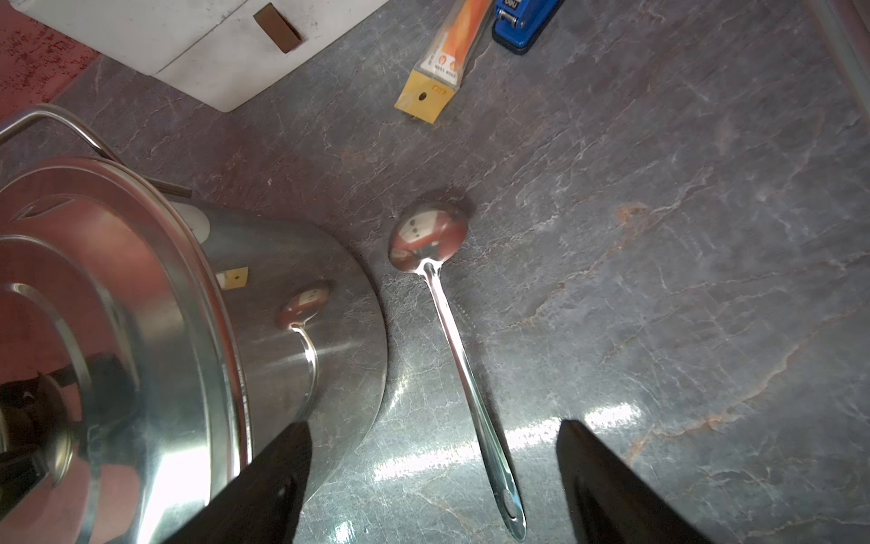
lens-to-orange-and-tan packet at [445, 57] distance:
26 cm.
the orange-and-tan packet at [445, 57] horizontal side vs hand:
Right.
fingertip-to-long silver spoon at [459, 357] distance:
17 cm.
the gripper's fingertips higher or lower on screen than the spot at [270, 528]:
Higher.
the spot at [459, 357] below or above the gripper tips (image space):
Above.
